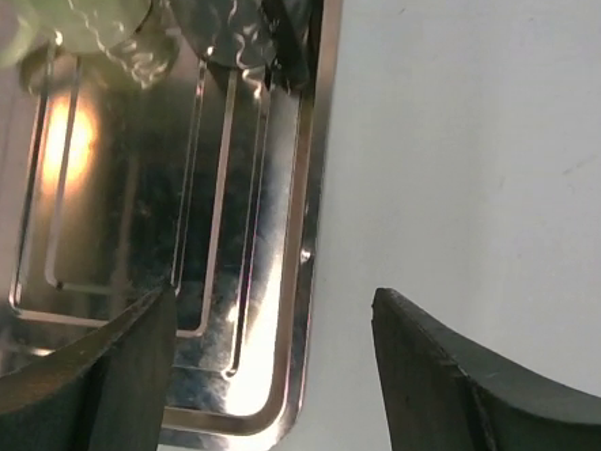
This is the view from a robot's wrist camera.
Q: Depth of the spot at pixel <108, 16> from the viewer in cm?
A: 32.7cm
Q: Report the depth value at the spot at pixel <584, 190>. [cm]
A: 32.3cm
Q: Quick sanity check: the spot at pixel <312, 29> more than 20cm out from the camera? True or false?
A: true
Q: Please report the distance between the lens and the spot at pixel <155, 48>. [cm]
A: 35.2cm
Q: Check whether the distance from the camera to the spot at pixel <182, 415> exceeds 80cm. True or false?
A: false
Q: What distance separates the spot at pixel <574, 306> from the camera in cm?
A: 31.5cm
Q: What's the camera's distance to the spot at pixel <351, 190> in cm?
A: 33.1cm
